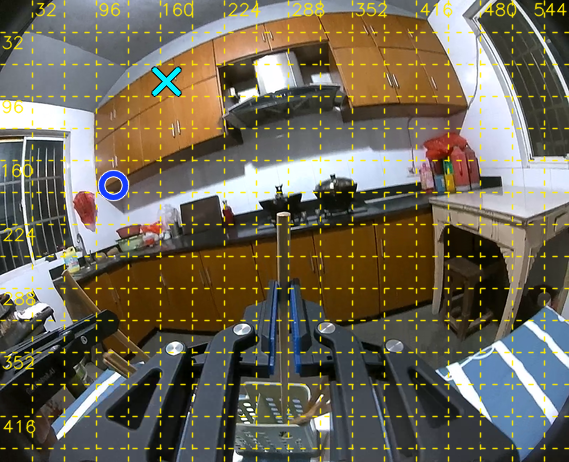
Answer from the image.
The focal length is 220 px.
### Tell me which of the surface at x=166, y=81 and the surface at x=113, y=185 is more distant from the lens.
The surface at x=113, y=185

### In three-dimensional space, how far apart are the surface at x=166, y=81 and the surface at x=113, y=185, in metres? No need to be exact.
Approximately 1.2m

